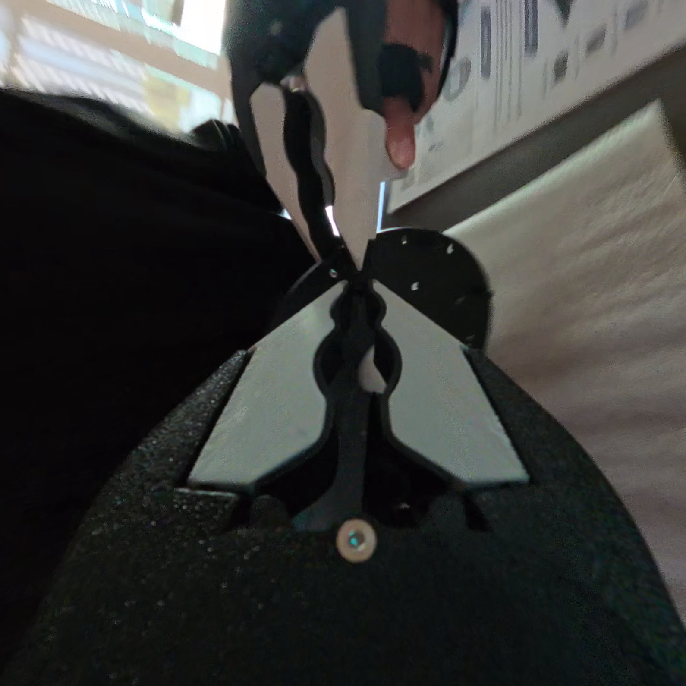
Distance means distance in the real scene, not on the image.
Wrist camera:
(1) Distance, the spot at (454, 1) to the spot at (29, 22)?
Solution: 220.1 cm
(2) How much distance separates the camera from the spot at (188, 440)?
Solution: 7.4 cm
(3) From this vantage point, how far off is the spot at (483, 3)?
Solution: 27.1 cm
(4) Looking at this photo, is the spot at (29, 22) or the spot at (515, 471) farther from where the picture was taken?
Solution: the spot at (29, 22)
(5) As seen in the photo, which lies farther from the camera: the spot at (454, 1) or the spot at (110, 263)?
Solution: the spot at (110, 263)
(6) Please tell me the depth of the spot at (147, 223) as seen from the camera.
Solution: 29.3 cm
(7) I'm wondering how far the spot at (515, 471) is from the spot at (483, 3).
Solution: 38.8 cm
